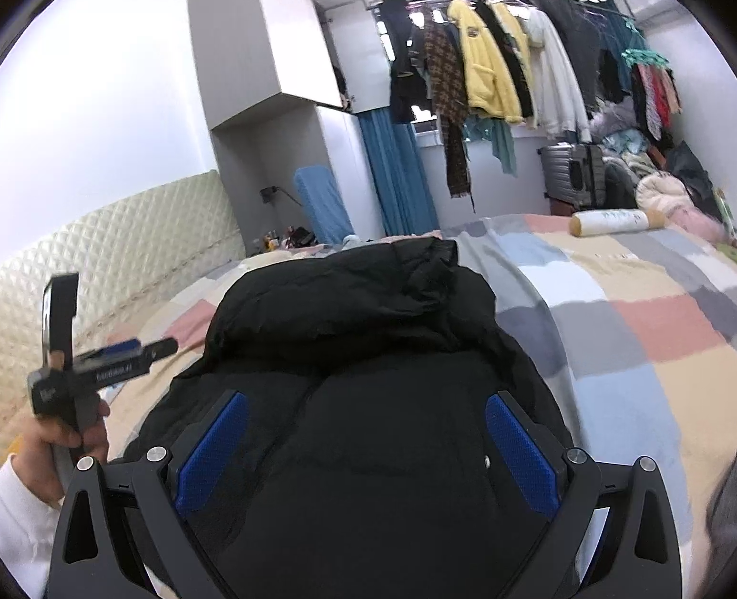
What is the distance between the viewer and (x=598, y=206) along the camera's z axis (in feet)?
4.492

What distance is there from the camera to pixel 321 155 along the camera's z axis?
143.3 cm

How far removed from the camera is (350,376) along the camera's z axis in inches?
13.99

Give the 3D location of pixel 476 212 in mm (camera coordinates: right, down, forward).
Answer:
(868, -702, 2176)

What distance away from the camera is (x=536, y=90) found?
1048 mm

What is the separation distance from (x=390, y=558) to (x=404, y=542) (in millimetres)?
17

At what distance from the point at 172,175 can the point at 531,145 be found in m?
2.377

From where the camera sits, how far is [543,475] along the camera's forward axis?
6.1 cm

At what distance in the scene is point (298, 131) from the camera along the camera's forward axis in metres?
1.391

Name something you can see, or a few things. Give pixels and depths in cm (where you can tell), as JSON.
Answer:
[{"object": "white roll", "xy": [609, 222]}, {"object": "suitcase", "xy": [576, 177], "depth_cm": 136.3}]

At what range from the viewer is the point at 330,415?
29.6 cm

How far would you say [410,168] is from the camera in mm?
2046

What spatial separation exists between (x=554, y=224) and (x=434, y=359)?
0.769 meters

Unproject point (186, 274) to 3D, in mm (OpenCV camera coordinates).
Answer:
(-718, -104, 994)

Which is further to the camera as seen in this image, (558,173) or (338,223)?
(558,173)

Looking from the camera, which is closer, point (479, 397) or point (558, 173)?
point (479, 397)

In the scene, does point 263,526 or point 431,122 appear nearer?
point 263,526

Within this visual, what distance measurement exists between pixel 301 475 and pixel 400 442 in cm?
9.6
